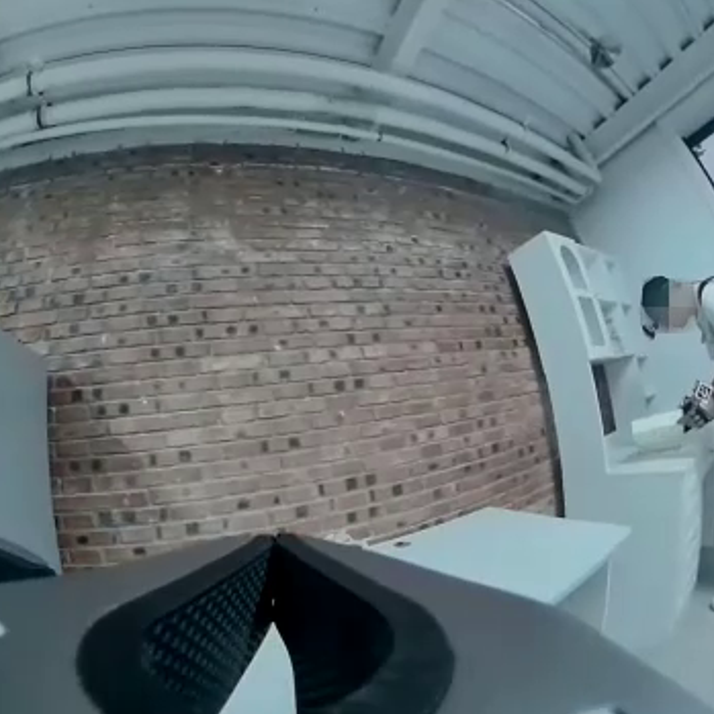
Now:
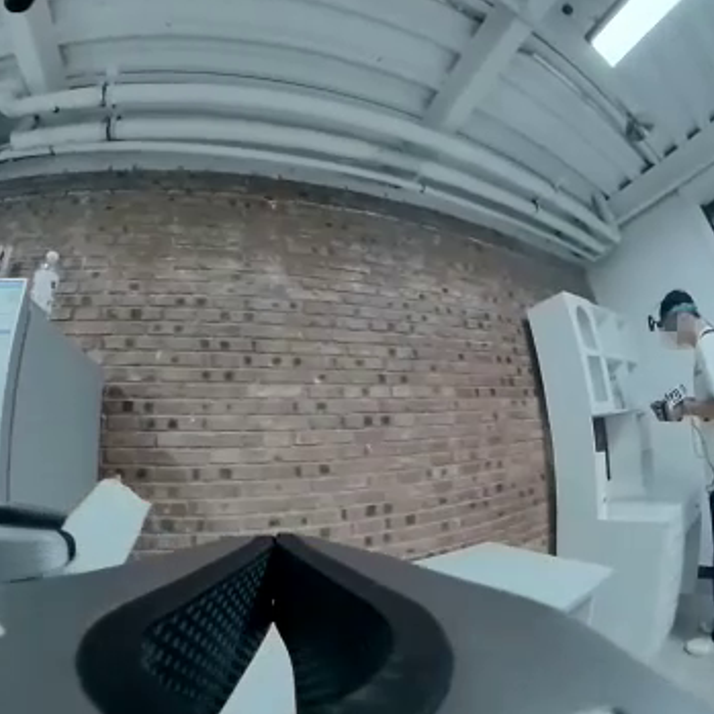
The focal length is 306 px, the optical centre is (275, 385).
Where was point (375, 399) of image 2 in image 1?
[345, 362]
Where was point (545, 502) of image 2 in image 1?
[547, 459]
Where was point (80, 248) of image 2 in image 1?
[22, 240]
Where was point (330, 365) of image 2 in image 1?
[291, 329]
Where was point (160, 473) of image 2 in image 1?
[115, 462]
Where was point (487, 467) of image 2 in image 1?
[480, 426]
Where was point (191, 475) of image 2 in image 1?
[148, 461]
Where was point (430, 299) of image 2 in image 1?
[399, 251]
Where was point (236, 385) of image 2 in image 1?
[188, 361]
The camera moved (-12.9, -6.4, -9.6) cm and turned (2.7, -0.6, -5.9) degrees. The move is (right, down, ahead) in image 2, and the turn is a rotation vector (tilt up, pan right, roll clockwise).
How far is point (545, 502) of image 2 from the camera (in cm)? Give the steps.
Match in image 1: (547, 459)
Lens distortion: too large to triangulate
Depth by eye ≈ 126.2 cm
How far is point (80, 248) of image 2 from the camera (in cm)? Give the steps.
Match in image 1: (22, 240)
Lens distortion: too large to triangulate
Depth by eye ≈ 110.8 cm
